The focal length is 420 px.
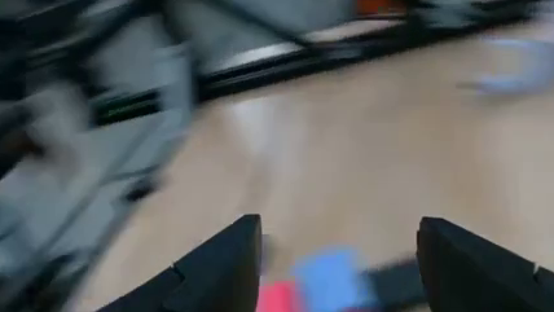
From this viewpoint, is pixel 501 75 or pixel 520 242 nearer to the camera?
pixel 520 242

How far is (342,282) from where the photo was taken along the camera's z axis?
11.42 inches

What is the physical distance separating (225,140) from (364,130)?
20.2cm

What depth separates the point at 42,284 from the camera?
0.402m

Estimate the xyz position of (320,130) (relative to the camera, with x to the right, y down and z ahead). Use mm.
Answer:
(53, -31, 510)

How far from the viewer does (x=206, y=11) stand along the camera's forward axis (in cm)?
63.6

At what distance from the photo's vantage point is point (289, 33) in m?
0.627

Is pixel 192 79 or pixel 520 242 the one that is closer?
pixel 520 242

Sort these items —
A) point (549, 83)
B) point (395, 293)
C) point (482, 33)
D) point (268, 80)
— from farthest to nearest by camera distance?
point (268, 80), point (482, 33), point (549, 83), point (395, 293)

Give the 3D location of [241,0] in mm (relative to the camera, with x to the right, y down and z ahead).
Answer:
(-52, -229, 623)

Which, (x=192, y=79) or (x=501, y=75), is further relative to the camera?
(x=192, y=79)

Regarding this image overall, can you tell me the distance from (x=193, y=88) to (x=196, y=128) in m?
0.084

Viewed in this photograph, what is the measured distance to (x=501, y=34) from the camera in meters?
0.519

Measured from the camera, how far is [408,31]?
58.4 cm

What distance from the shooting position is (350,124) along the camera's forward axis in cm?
49.2

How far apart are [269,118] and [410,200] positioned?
0.269m

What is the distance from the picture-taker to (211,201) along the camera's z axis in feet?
1.561

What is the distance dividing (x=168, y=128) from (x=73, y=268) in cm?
27.3

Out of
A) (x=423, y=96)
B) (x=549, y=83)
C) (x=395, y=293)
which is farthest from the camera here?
(x=423, y=96)

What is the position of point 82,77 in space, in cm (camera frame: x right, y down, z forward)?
(-35.9, -14.6, 78.9)

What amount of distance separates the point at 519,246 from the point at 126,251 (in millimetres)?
380

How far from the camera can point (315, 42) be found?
0.626m

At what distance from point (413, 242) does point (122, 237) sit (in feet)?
1.076
